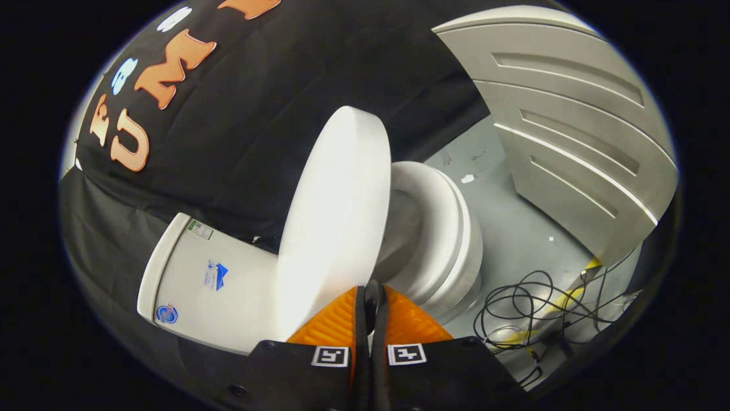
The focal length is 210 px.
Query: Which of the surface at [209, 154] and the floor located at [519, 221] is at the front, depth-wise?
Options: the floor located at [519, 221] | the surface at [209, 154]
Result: the floor located at [519, 221]
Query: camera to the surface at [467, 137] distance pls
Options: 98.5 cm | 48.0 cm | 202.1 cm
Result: 98.5 cm
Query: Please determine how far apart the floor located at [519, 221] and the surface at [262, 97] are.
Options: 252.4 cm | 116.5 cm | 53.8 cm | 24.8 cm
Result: 116.5 cm
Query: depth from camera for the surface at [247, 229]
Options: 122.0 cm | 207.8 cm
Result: 122.0 cm
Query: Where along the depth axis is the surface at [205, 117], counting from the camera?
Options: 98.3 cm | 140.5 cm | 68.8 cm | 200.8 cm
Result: 68.8 cm
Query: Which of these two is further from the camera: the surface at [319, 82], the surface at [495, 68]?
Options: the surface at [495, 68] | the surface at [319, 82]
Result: the surface at [319, 82]
